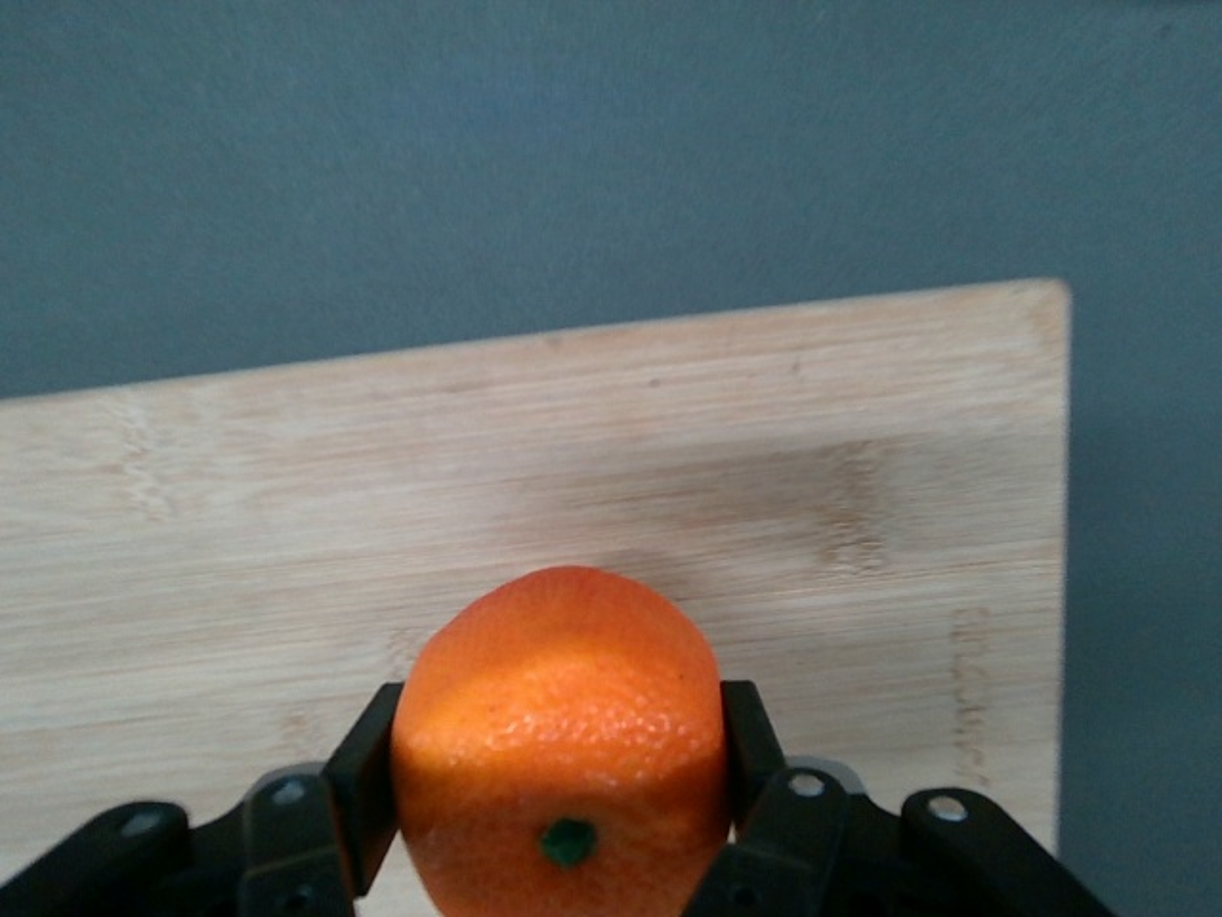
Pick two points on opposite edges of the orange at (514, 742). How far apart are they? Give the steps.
Actual span ≈ 5.8 cm
Edges: (392, 742), (724, 742)
Span in the image = 724 − 392 = 332 px
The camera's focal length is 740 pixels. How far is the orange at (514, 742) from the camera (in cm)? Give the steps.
Distance = focal length × actual span ÷ span in the image = 740 × 5.8 ÷ 332 = 12.9 cm
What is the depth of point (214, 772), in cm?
21.1
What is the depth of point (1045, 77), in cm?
18.3
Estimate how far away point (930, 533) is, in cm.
19.5
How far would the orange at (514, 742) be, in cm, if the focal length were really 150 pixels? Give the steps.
Distance = focal length × actual span ÷ span in the image = 150 × 5.8 ÷ 332 = 2.6 cm
